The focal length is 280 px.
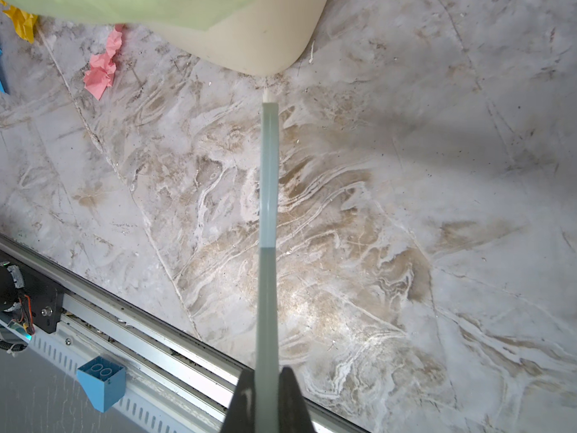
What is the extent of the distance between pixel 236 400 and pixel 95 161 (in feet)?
1.252

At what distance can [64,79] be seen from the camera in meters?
0.358

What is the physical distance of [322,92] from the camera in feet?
0.888

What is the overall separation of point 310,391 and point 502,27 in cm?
33.8

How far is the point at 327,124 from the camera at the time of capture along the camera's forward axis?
270 mm

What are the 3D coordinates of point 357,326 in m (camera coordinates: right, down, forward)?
(0.064, 0.098, 0.272)

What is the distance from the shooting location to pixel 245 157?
0.965ft

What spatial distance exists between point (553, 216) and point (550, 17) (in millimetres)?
136

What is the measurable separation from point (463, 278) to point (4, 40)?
2.123ft

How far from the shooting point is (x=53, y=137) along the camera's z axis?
37.0 cm

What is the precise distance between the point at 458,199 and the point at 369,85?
0.385ft

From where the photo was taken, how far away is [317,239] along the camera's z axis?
0.279 metres

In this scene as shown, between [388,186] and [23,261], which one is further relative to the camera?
[23,261]

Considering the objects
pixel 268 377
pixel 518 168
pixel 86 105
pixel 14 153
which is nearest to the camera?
pixel 268 377

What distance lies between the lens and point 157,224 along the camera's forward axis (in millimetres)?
329

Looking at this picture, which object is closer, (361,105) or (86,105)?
(361,105)

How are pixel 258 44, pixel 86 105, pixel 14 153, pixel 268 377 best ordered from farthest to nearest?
pixel 14 153
pixel 86 105
pixel 258 44
pixel 268 377

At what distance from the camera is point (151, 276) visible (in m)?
0.335

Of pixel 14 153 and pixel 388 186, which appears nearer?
pixel 388 186

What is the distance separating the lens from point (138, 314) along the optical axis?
0.352 metres

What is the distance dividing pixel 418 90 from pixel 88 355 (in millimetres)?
491

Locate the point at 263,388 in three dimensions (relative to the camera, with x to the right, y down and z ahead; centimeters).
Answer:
(-0.8, 4.7, 8.1)

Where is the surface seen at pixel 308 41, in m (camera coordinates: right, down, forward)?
(0.017, -0.148, 0.262)
